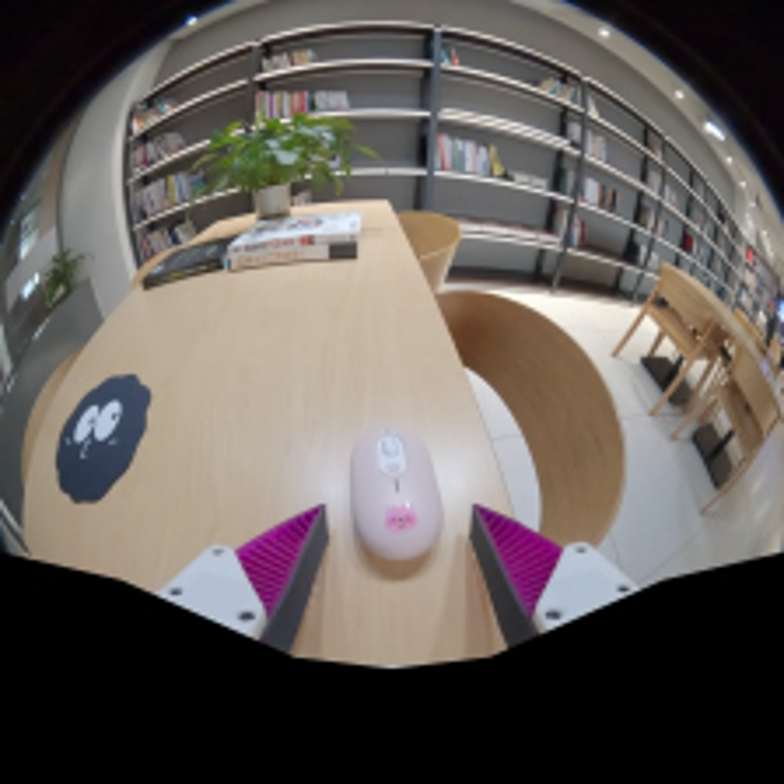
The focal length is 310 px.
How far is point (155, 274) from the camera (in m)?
0.501
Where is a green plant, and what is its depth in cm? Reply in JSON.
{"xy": [267, 152], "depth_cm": 47.5}
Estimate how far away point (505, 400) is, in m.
0.504
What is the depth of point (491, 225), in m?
1.859
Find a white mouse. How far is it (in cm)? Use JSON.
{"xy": [397, 498], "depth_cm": 18.0}
